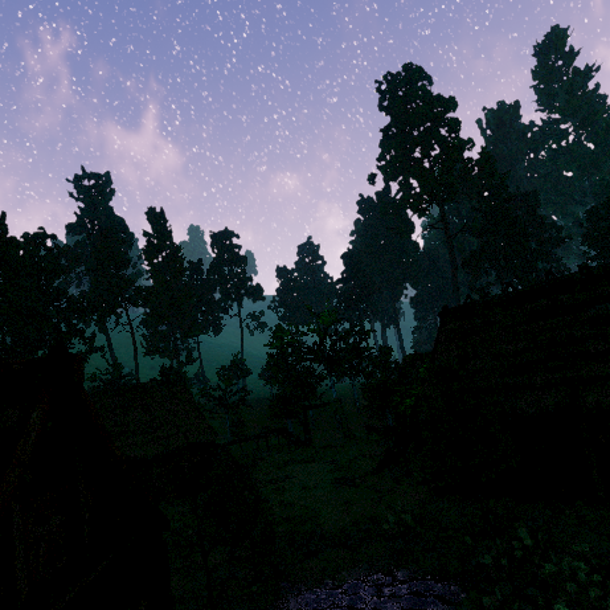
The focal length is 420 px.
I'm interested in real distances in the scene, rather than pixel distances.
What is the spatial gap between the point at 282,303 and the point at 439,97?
137ft

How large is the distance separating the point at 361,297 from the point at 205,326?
28.7 metres

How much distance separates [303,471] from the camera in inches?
1038

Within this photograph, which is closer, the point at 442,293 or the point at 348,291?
the point at 348,291

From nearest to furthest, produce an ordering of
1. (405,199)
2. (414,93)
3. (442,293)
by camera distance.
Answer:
(405,199) → (414,93) → (442,293)

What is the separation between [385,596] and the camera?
13100mm

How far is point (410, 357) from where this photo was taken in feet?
121

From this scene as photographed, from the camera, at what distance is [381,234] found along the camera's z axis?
3186 inches

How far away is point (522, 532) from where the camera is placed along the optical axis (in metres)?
12.7

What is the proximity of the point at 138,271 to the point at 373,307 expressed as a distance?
4270 cm

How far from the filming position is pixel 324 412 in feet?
197

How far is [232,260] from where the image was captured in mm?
75478

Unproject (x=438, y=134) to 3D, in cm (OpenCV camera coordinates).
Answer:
(2087, -2671, 7054)

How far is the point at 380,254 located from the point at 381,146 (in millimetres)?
18944

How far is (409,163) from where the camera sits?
7310 centimetres

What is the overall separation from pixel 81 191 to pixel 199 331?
32.3m

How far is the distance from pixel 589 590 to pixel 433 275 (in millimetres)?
75273

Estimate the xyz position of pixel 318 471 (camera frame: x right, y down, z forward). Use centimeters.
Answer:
(81, 1048, 2602)

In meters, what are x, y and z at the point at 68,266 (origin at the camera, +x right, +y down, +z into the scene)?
(-38.10, -6.11, 65.94)

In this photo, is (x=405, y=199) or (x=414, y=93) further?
(x=414, y=93)

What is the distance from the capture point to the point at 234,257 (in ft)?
245

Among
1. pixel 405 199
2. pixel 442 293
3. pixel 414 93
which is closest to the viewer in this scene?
pixel 405 199
